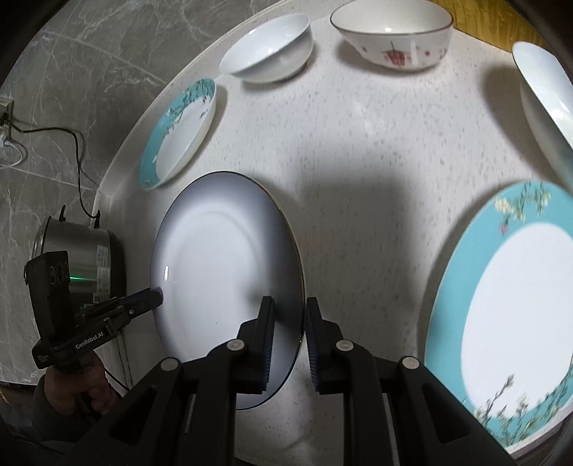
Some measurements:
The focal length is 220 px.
How far apart are the surface at [304, 125] and the surface at [330, 309] in real space, point to point? 6.1 in
What distance separates the surface at [215, 191] from the camera? 7.4 in
Which is the more faraway one, the surface at [212, 405] or the surface at [330, 309]? the surface at [330, 309]
